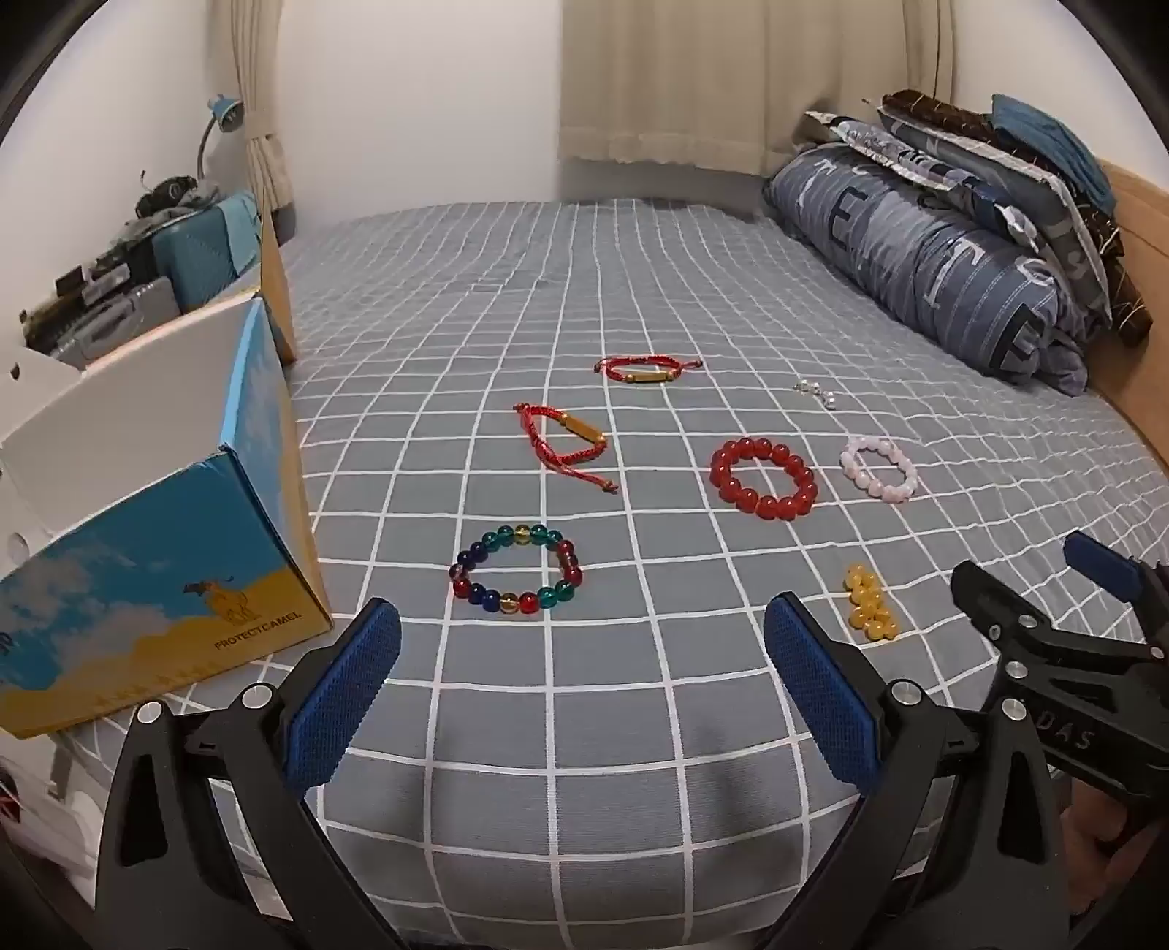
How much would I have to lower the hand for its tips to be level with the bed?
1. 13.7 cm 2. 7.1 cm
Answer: 2.
